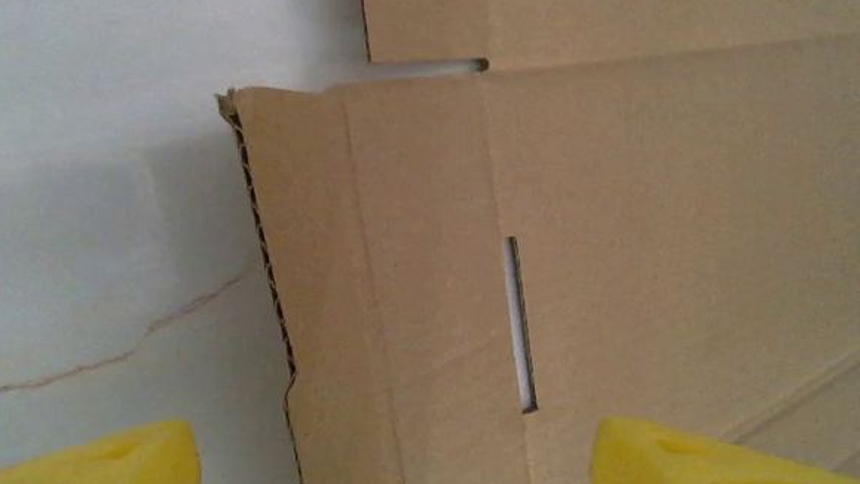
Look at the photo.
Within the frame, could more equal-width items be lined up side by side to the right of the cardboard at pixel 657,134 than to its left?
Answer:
no
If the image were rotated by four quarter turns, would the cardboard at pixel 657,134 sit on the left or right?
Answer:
right
